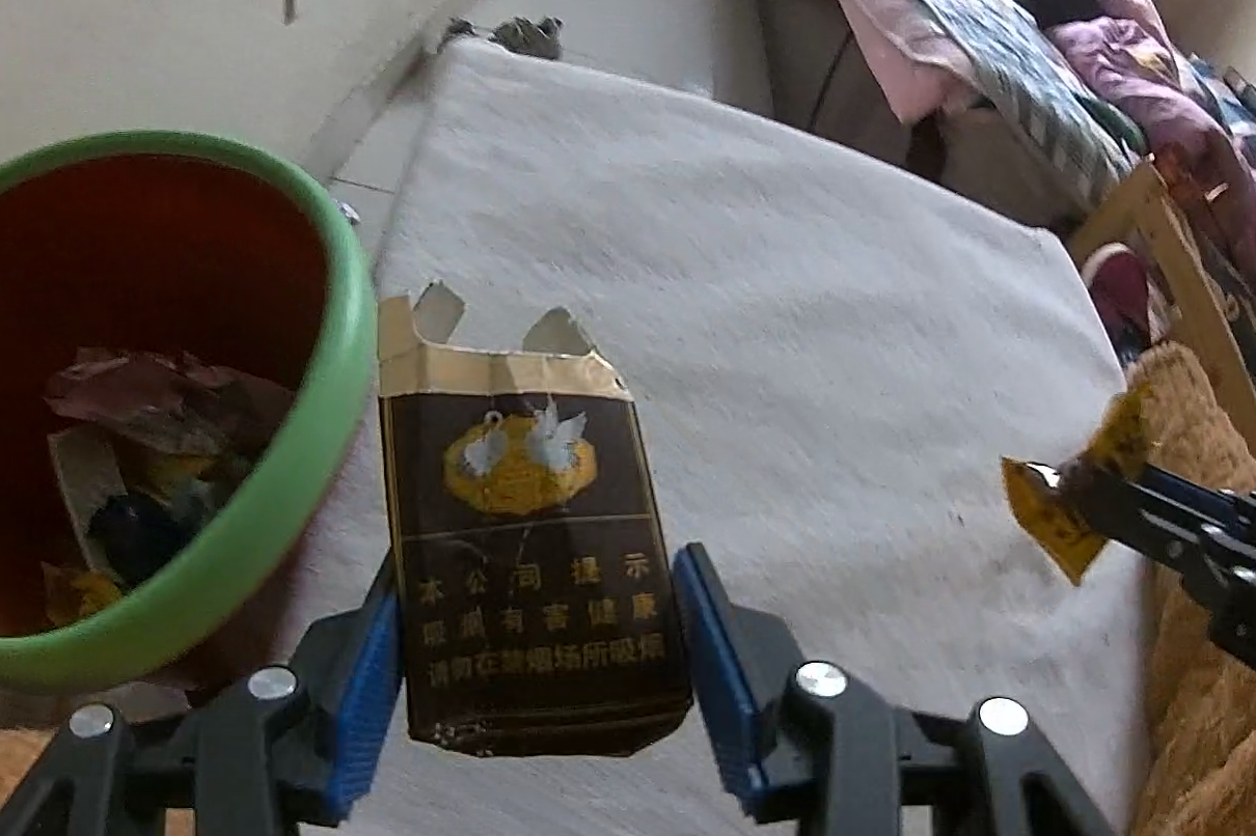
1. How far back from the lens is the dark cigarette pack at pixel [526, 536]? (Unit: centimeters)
About 10.9 cm
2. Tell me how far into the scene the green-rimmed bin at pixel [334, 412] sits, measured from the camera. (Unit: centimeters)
About 17.9 cm
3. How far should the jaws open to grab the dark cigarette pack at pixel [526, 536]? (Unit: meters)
About 0.048 m
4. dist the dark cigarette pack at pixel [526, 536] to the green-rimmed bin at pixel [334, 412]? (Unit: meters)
About 0.094 m
